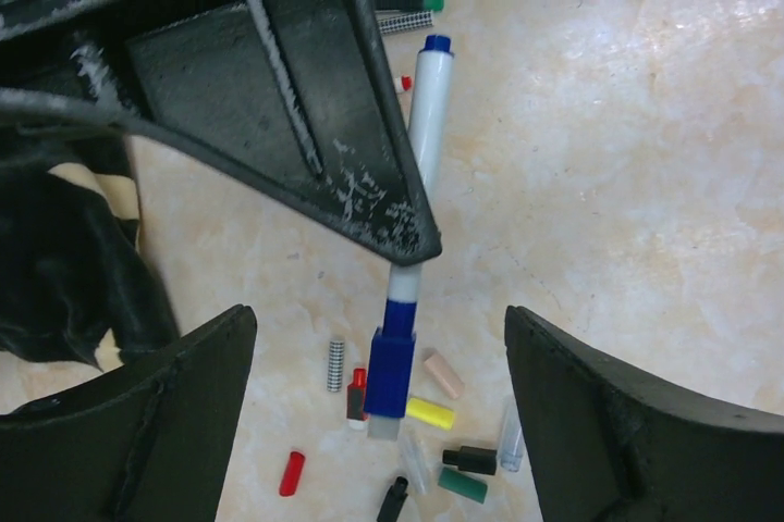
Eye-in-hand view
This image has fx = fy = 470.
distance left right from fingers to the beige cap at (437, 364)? Right by 3.7 centimetres
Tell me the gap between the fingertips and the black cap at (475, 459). 18.4 centimetres
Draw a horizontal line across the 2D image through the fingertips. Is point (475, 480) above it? No
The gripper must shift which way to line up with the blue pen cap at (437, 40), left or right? Right
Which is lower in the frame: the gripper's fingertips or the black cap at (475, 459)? The black cap at (475, 459)
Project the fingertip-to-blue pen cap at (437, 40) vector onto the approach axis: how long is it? 3.4 centimetres
